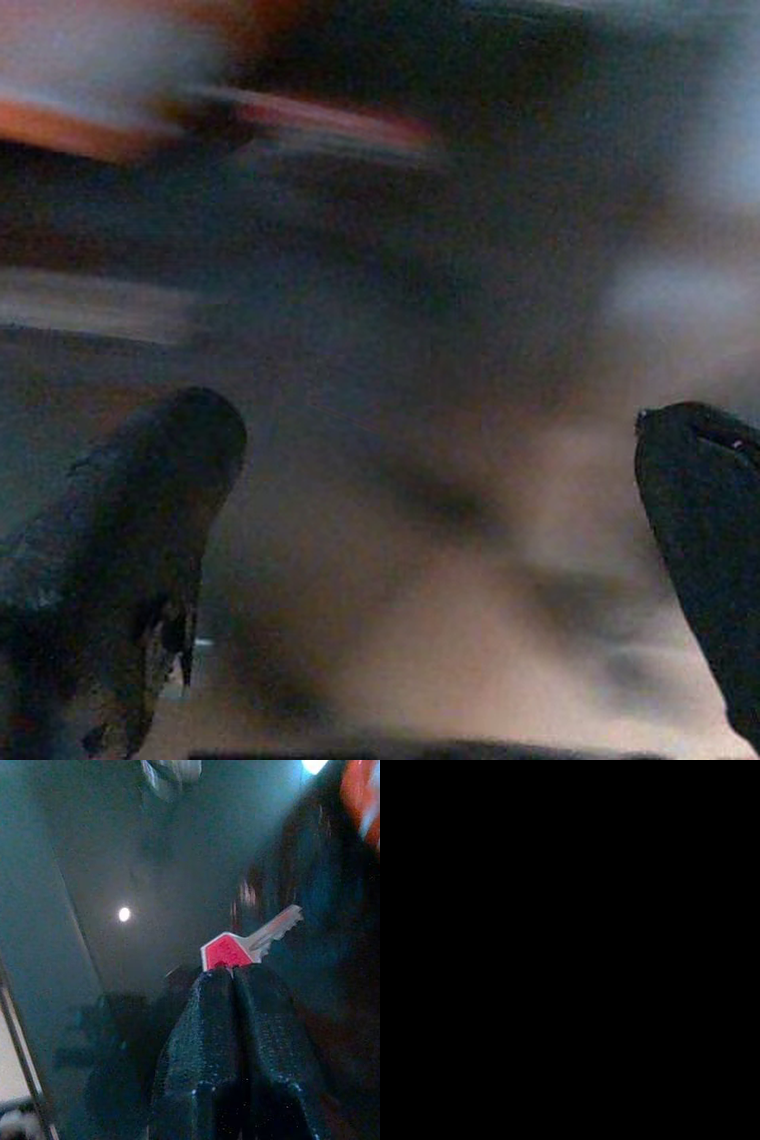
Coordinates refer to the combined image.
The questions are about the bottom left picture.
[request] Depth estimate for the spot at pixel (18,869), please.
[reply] 16.3 cm
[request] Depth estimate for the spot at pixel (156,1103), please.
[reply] 5.9 cm
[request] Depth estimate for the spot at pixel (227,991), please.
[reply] 7.8 cm
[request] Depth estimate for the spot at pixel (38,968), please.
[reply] 15.3 cm
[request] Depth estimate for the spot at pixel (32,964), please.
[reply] 15.3 cm
